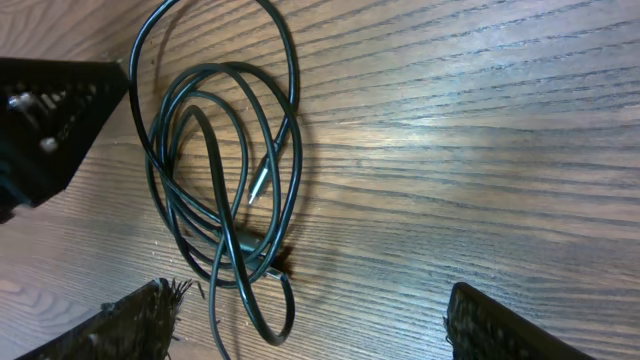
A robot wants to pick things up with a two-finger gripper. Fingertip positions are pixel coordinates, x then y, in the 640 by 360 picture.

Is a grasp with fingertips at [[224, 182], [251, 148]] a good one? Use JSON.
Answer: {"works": true}

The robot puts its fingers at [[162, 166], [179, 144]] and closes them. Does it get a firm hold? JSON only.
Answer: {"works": false, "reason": "misses"}

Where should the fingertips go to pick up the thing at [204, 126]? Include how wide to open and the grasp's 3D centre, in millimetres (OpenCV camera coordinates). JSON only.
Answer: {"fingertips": [[205, 178], [247, 123]], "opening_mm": 51, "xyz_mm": [-58, -16, 205]}

